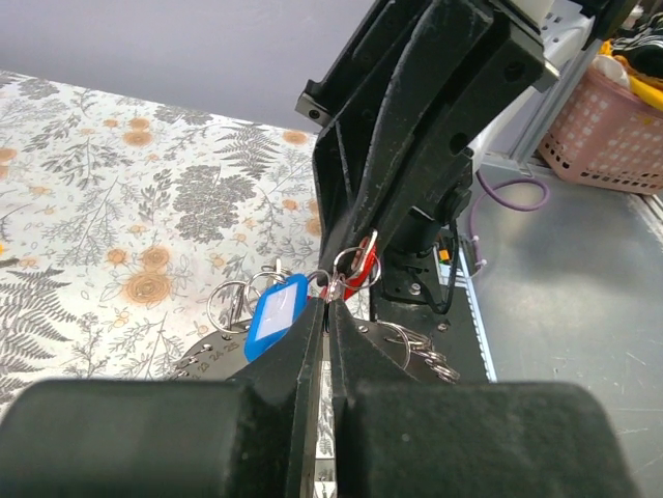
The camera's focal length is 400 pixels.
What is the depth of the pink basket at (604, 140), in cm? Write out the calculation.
Actual size ≈ 16.2 cm
Opposite edges: (590, 183), (642, 101)
Apparent size = sqrt((642 - 590)^2 + (183 - 101)^2) = 97 px
Depth = focal length * actual size / apparent size = 400 * 16.2 / 97 = 66.8 cm
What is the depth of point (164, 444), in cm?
3.1
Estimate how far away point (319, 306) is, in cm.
13.5
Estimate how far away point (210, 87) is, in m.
0.703
